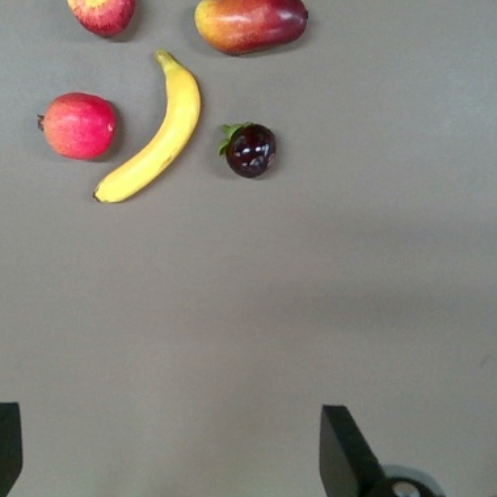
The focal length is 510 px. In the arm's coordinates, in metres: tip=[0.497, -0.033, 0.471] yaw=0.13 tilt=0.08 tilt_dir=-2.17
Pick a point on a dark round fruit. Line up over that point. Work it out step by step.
Dark round fruit: pixel (252, 147)
Where the gripper would land: (213, 233)
Error right in the image ≈ 0.047 m
Error up in the image ≈ 0.103 m
Image right, in the arm's axes = (cos(yaw), sin(yaw)) = (cos(0.13), sin(0.13)) = (0.992, 0.130)
Image up, in the arm's axes = (-sin(yaw), cos(yaw)) = (-0.130, 0.992)
Move = error right * image right + error up * image up = 0.047 * (0.992, 0.130) + 0.103 * (-0.130, 0.992) = (0.033, 0.108) m
New position = tip + move = (0.497, -0.033) + (0.033, 0.108) = (0.530, 0.075) m
Length of the move = sqrt(0.033^2 + 0.108^2) = 0.113 m
Lined up already (within 0.02 m)? 0.113 >= 0.02, so no
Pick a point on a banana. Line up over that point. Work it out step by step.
Banana: pixel (159, 154)
Where the gripper would land: (213, 233)
Error right in the image ≈ -0.059 m
Error up in the image ≈ 0.098 m
Image right, in the arm's axes = (cos(yaw), sin(yaw)) = (cos(0.13), sin(0.13)) = (0.992, 0.130)
Image up, in the arm's axes = (-sin(yaw), cos(yaw)) = (-0.130, 0.992)
Move = error right * image right + error up * image up = -0.059 * (0.992, 0.130) + 0.098 * (-0.130, 0.992) = (-0.071, 0.090) m
New position = tip + move = (0.497, -0.033) + (-0.071, 0.090) = (0.426, 0.057) m
Length of the move = sqrt((-0.071)^2 + 0.090^2) = 0.115 m
Lined up already (within 0.02 m)? 0.115 >= 0.02, so no
